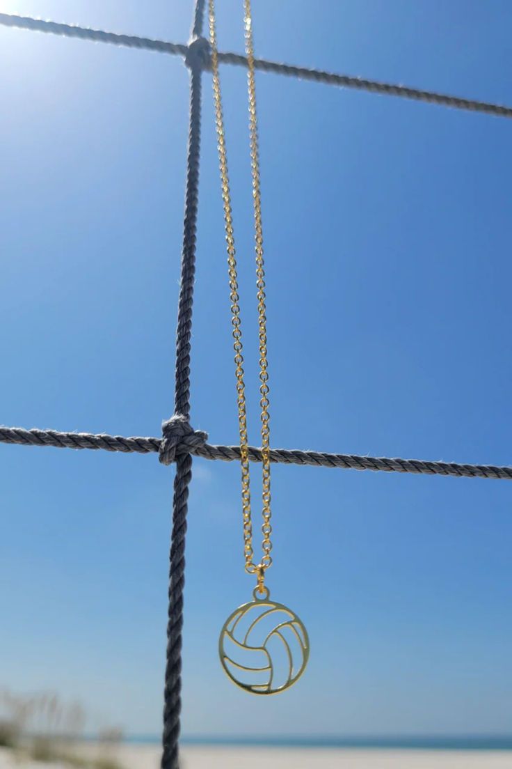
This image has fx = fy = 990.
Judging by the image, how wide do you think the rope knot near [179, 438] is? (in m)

Roughly 0.011 metres

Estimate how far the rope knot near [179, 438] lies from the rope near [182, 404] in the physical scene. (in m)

Roughly 0.013 metres

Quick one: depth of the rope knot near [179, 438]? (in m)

Roughly 0.245 metres

